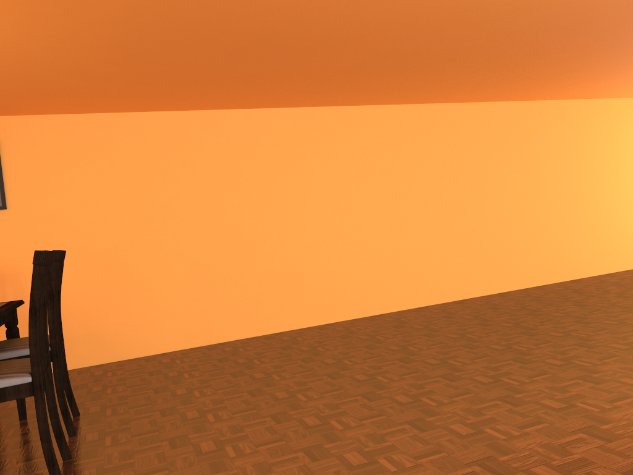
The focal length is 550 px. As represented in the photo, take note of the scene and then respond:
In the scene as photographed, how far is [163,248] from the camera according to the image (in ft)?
12.8

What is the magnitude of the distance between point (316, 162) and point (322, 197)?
0.28 metres

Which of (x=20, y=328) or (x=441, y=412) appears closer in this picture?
(x=441, y=412)

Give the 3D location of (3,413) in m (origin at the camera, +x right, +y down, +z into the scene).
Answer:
(-1.60, 0.90, 2.81)

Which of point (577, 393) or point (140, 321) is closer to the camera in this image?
point (577, 393)

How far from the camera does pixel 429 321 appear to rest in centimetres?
397

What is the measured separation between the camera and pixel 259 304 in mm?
4146

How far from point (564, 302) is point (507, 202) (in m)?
1.16

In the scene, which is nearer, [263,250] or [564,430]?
[564,430]

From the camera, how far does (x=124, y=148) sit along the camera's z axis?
383 cm

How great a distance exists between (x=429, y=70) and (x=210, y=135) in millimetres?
1623

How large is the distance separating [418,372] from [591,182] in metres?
3.59

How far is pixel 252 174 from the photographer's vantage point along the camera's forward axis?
13.6 feet

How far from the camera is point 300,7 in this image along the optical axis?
2345 mm

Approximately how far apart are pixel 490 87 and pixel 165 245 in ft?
9.13

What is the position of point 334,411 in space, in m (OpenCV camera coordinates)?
(0.07, 0.73, 2.29)

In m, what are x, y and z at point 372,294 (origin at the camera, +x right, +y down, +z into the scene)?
(0.46, 0.46, 4.48)

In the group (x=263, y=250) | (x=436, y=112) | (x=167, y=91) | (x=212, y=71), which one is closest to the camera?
(x=212, y=71)

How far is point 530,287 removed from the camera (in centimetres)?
502

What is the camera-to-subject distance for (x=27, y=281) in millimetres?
3605

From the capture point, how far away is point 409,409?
2217mm

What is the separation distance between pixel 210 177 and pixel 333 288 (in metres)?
1.29

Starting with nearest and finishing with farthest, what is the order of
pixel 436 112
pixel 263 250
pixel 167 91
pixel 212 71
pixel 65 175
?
1. pixel 212 71
2. pixel 167 91
3. pixel 65 175
4. pixel 263 250
5. pixel 436 112
